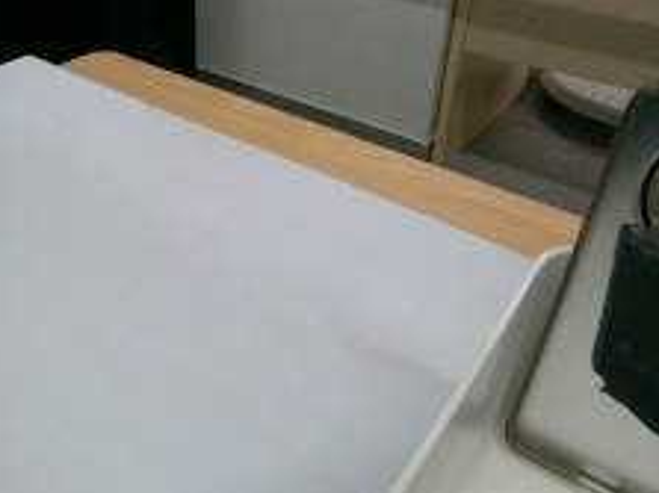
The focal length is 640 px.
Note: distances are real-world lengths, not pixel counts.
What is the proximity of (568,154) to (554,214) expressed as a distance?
4.630 ft

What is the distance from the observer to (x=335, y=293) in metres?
0.38

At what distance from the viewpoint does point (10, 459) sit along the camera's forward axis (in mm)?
272

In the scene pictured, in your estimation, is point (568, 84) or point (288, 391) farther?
point (568, 84)

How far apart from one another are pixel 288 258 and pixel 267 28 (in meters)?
1.45

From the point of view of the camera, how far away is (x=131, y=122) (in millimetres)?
534

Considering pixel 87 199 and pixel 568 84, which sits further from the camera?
pixel 568 84

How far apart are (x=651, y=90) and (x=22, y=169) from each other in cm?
41.3

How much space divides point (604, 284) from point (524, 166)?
154.9 centimetres

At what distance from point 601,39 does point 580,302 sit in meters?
1.25

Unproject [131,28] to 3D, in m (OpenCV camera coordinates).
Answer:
(-0.493, -0.547, 1.522)

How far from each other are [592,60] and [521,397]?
126.0 centimetres

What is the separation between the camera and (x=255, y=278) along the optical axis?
38.3cm

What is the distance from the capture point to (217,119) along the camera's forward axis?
0.58m

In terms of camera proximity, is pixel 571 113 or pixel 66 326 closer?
pixel 66 326

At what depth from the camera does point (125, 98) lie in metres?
0.57

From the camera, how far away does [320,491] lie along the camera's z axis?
0.28 meters

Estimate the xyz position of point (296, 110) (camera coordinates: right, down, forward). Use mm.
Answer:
(-96, -387, 1820)

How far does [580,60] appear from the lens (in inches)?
55.13

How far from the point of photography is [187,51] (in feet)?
5.37

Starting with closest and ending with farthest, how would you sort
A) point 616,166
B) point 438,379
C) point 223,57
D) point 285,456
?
point 616,166 → point 285,456 → point 438,379 → point 223,57

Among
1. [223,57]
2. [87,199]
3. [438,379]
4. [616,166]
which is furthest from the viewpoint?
[223,57]

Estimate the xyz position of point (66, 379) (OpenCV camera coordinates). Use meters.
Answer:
(-0.132, 0.067, 0.310)
